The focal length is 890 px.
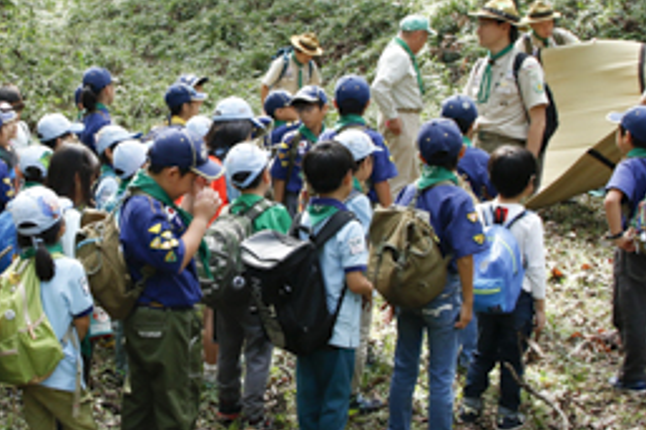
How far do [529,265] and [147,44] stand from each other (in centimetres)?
1596

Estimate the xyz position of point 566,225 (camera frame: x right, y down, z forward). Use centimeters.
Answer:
(276, 9, 1093)

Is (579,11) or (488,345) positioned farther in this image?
(579,11)

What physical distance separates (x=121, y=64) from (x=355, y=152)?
13482 millimetres

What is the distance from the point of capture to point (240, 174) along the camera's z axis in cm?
526

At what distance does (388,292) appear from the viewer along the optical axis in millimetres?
5336

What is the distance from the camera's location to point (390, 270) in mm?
5253

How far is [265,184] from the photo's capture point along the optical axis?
5555 mm

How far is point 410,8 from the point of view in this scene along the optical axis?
17991 mm

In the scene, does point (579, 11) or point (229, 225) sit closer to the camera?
point (229, 225)

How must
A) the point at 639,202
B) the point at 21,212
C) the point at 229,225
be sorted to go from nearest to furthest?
1. the point at 21,212
2. the point at 229,225
3. the point at 639,202

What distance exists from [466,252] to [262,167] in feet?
4.20

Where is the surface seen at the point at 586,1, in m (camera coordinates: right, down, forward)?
(4.55, -3.78, 16.36)

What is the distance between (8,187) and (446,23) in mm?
11780

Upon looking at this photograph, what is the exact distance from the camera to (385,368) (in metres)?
7.32

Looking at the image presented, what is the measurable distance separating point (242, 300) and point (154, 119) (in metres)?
10.8

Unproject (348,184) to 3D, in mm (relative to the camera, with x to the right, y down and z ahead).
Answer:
(134, -183, 5342)

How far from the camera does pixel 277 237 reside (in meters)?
5.13

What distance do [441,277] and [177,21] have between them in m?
17.4

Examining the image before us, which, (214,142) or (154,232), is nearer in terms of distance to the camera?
(154,232)

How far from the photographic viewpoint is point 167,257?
4.67m

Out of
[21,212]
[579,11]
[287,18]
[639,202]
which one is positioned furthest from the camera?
[287,18]

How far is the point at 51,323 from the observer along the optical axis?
465 cm
